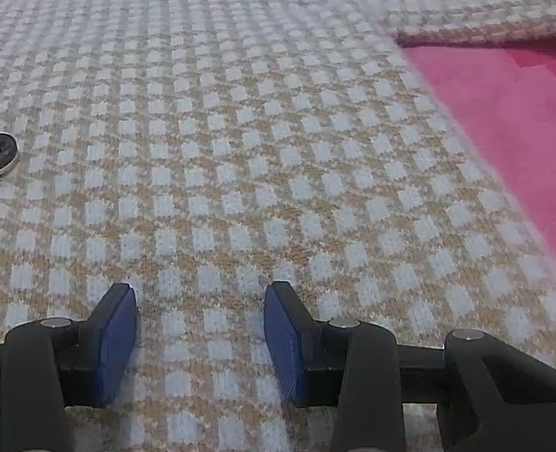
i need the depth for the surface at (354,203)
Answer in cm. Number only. 17.5
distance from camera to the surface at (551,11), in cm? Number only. 29.3
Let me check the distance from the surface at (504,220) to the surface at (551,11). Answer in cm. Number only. 20.3
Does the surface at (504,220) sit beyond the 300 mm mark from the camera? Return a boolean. False
